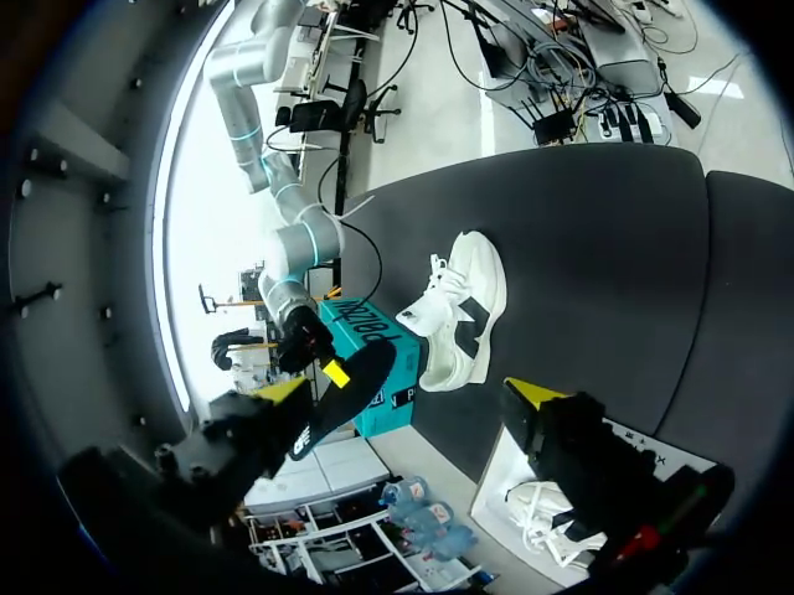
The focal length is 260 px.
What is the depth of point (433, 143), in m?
1.692
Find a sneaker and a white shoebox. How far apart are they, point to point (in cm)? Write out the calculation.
Sneaker: pixel (462, 304), depth ≈ 41.7 cm
White shoebox: pixel (509, 470), depth ≈ 38.4 cm
Difference in the image plane ≈ 34.0 cm
Depth difference = 41.7 - 38.4 = 3.3 cm
Distance = √(difference in the image plane² + depth difference²) = √(34.0² + 3.3²) = 34.2 cm
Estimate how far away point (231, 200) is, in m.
2.550
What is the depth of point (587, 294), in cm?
29.4
